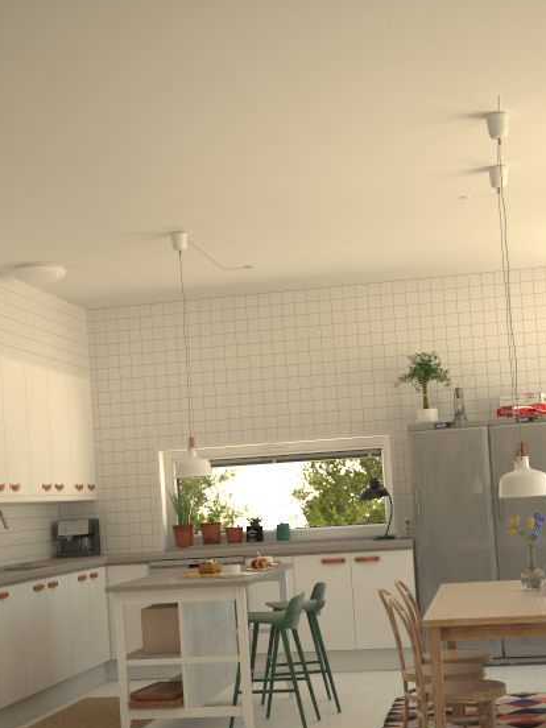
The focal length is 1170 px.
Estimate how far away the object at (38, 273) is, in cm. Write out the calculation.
Opposite edges: (10, 272), (66, 272)
Real span: about 36.4 cm
Apparent span = 66 - 10 = 56 px
Depth = focal length * real span / apparent span = 1170 * 36.4 / 56 = 760.5 cm
